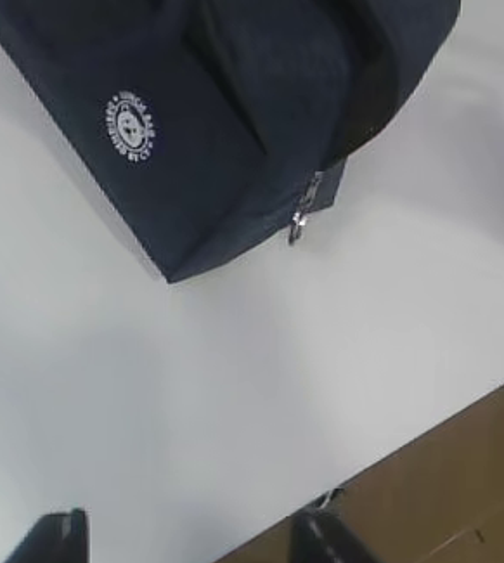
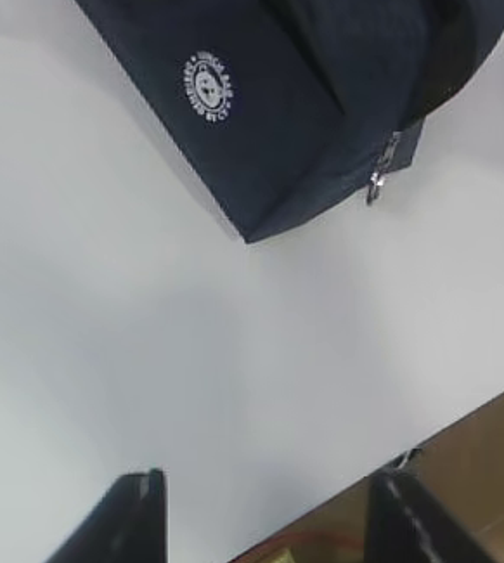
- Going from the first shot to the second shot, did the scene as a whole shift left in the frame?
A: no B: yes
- A
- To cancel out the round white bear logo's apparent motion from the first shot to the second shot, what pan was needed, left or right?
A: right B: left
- A
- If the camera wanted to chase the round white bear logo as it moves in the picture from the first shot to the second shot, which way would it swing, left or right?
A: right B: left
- A
